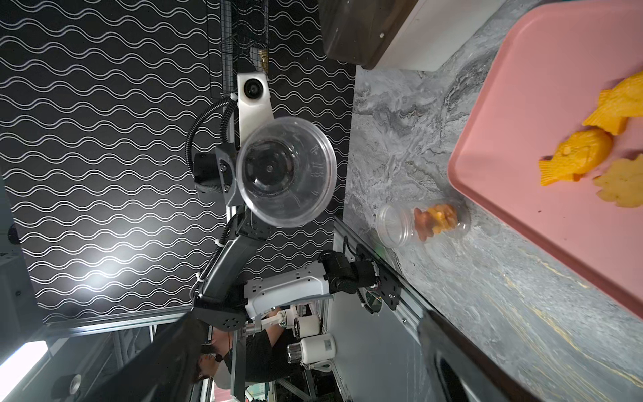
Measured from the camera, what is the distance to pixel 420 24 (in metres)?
0.298

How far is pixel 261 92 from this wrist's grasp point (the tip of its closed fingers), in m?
0.247

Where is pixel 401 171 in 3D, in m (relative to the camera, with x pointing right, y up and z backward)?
(0.202, 0.054, -0.502)

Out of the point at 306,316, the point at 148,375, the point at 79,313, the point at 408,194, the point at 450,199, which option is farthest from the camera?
the point at 306,316

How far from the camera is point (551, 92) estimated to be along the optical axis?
0.823 feet

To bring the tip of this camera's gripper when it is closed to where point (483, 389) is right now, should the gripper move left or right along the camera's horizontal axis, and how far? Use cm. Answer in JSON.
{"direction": "right", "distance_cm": 4.8}

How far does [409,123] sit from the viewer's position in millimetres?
476

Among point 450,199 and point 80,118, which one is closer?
point 450,199

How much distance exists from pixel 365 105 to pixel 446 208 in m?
0.405

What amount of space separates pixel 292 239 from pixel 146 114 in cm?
57.9

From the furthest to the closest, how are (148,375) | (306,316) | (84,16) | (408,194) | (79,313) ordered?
(306,316)
(79,313)
(84,16)
(408,194)
(148,375)

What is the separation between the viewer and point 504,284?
11.93 inches

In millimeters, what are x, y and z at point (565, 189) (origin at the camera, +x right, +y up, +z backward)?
(274, 7, -242)

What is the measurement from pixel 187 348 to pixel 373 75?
2.203 feet

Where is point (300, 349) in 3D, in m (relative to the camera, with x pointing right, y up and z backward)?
(-0.042, -0.557, -0.877)

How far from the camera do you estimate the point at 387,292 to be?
1.774ft

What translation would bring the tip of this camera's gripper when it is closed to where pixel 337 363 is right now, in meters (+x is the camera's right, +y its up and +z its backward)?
(0.101, -0.552, -0.775)

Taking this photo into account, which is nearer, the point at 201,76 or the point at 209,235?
the point at 201,76

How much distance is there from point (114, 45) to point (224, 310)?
680 mm

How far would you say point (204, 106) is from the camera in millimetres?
661

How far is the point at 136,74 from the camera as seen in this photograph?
1.980 ft

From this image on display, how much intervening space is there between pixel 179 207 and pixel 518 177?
0.794 meters

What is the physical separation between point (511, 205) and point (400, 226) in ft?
0.458

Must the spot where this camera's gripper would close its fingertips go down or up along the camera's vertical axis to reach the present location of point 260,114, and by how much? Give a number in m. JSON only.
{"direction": "up", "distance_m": 0.145}

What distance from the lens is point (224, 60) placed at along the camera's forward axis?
2.097 feet

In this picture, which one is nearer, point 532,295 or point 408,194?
point 532,295

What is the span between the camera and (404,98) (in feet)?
1.603
